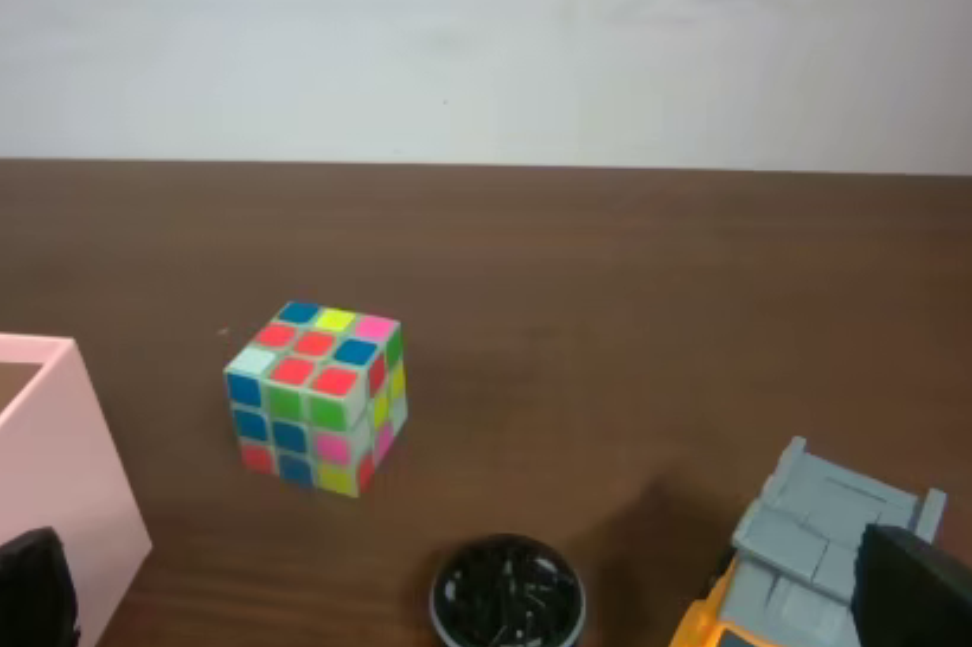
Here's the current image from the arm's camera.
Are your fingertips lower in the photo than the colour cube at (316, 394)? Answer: Yes
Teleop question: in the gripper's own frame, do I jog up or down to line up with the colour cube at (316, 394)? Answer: Down
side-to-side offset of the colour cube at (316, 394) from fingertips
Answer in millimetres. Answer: 51 millimetres to the left
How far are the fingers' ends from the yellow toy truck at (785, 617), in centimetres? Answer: 14.4 centimetres
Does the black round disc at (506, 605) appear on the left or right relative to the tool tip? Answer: Right
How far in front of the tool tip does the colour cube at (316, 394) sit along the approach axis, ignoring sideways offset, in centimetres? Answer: 18.5 centimetres
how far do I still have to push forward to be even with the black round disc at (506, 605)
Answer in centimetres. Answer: 11.6 centimetres
